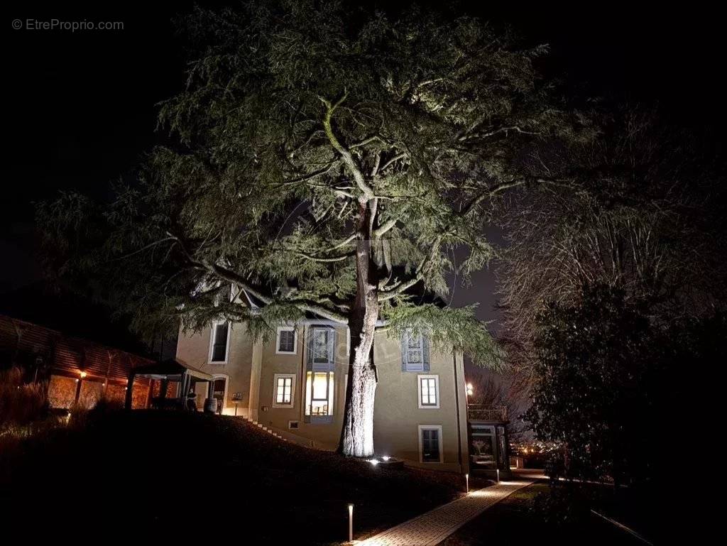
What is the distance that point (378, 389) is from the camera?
24.4m

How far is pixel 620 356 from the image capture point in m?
6.93

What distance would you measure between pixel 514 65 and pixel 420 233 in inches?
237

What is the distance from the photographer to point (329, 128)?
12.4 meters

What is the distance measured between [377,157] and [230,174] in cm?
519

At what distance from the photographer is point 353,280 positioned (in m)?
19.0

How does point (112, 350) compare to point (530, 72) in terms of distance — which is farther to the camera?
point (112, 350)

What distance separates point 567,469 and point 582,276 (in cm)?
967

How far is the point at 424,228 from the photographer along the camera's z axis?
15.8m

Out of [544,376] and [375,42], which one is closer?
[544,376]

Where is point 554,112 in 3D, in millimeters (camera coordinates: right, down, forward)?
(5484, -4616, 13523)

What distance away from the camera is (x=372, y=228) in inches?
670

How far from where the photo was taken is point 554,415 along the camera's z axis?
7309 millimetres

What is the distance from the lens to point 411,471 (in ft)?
54.2

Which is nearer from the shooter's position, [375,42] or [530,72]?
[375,42]

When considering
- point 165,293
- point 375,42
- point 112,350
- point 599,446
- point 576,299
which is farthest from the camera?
point 112,350

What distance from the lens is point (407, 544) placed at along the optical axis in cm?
766

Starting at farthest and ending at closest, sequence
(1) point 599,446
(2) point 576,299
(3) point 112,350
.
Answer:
(3) point 112,350
(2) point 576,299
(1) point 599,446

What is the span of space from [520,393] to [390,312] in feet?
26.8

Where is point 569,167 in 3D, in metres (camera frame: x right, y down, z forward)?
(6.57, -3.36, 15.02)

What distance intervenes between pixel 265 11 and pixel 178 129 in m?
3.96

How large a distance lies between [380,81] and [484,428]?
2658cm

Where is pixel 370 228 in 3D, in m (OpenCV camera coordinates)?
(0.24, -1.58, 16.62)
